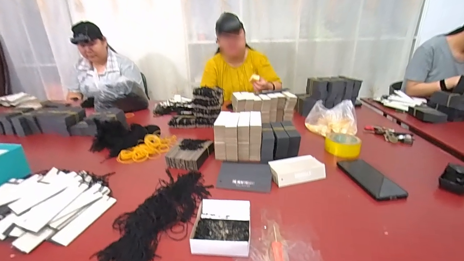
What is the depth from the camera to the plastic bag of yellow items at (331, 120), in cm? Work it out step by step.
Edge pixels: (304, 119), (356, 119)
Real span parallel to the image plane: about 18.3 cm
Span in the image = 356 - 304 = 52 px
Focal length: about 240 px
Distance from the camera = focal length * real span / span in the image = 240 * 18.3 / 52 = 84.5 cm
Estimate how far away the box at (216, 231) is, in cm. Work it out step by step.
Edge pixels: (189, 235), (250, 235)
Real span parallel to the image plane: about 11.1 cm
Span in the image = 250 - 189 = 61 px
Distance from the camera = focal length * real span / span in the image = 240 * 11.1 / 61 = 43.7 cm
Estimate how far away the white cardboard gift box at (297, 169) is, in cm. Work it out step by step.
Edge pixels: (272, 175), (324, 164)
Real span parallel to the image plane: about 13.7 cm
Span in the image = sqrt((324 - 272)^2 + (175 - 164)^2) = 53 px
Distance from the camera = focal length * real span / span in the image = 240 * 13.7 / 53 = 62.0 cm
